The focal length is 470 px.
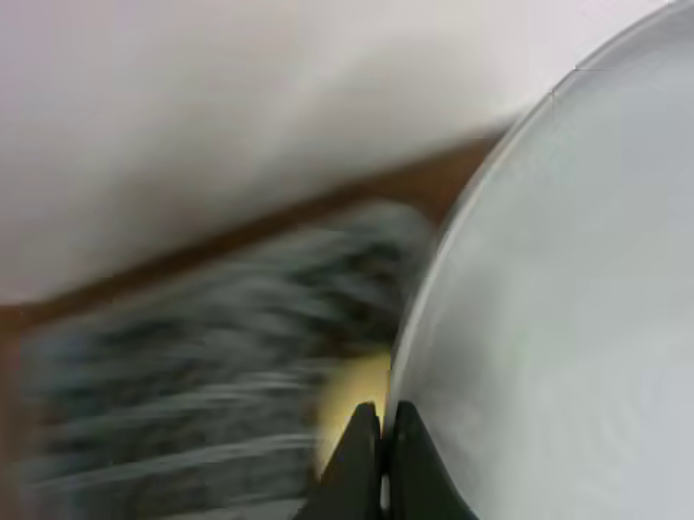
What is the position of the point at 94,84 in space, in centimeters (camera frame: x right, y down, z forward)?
(-19.2, -13.5, 37.7)

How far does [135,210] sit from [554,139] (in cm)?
52.6

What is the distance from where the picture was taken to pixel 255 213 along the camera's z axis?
0.58 meters

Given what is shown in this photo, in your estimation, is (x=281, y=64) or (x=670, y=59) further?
(x=281, y=64)

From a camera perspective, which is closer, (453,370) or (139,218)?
(453,370)

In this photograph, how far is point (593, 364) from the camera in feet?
0.42

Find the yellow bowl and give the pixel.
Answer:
(352, 402)

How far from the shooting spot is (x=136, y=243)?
627 mm

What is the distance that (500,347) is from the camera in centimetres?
11.9

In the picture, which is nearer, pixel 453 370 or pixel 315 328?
pixel 453 370

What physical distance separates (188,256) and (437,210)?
34.9 cm

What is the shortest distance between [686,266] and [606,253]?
0.03 m

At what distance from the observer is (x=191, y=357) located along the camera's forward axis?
534 millimetres

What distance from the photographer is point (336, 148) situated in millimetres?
474

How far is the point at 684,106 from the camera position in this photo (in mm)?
121

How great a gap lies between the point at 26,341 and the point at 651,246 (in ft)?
2.69

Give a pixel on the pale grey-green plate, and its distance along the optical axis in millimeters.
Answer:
(622, 289), 127 millimeters

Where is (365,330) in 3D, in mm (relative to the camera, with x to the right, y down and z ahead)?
(18, 67, 452)

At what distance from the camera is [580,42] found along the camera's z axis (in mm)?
364
